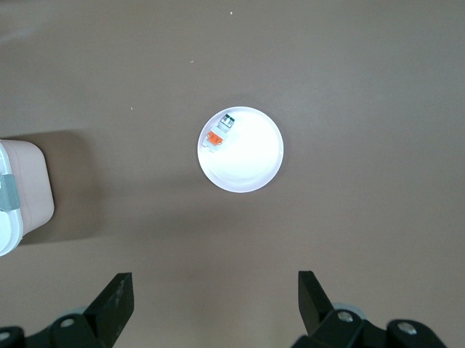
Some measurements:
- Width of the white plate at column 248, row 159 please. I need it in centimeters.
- About 18 cm across.
